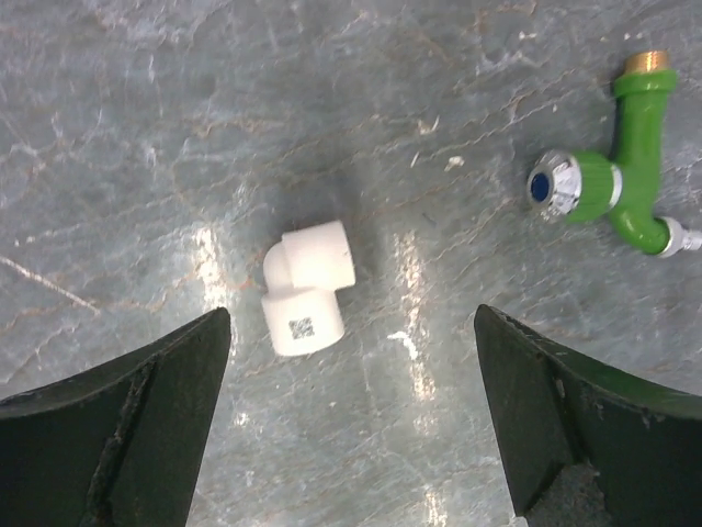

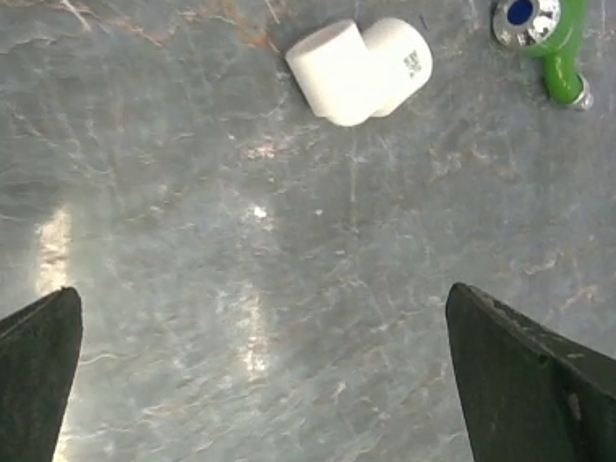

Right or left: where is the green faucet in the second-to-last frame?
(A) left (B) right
B
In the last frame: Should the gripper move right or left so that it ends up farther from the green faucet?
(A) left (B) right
A
